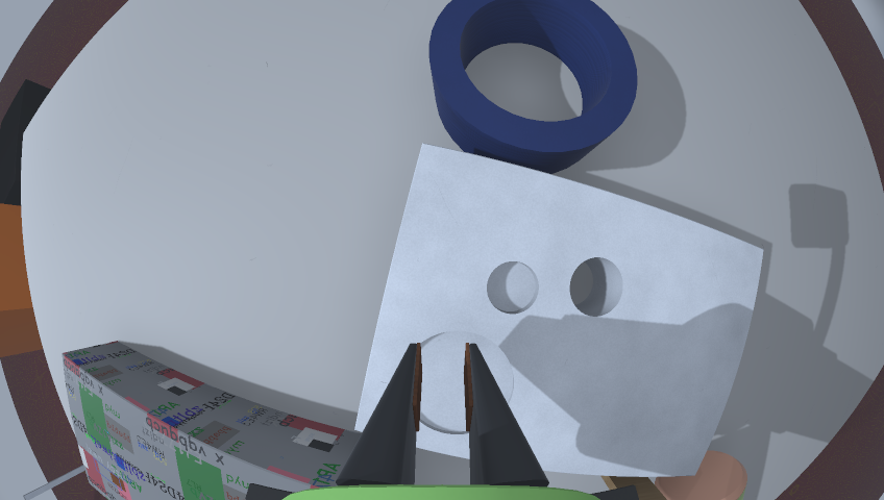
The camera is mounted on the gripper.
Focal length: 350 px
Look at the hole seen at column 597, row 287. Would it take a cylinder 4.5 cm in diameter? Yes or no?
no
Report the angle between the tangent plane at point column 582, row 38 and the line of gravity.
around 0°
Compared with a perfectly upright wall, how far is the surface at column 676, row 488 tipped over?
around 0°
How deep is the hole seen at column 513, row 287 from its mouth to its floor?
around 0.7 cm
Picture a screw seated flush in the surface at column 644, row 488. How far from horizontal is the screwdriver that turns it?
around 0°
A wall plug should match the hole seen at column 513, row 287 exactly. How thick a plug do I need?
around 2.3 cm
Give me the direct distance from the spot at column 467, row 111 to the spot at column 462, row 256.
around 6.4 cm
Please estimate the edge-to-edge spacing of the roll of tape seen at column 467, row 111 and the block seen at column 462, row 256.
around 0.5 cm
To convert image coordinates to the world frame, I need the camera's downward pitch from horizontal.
around 87°
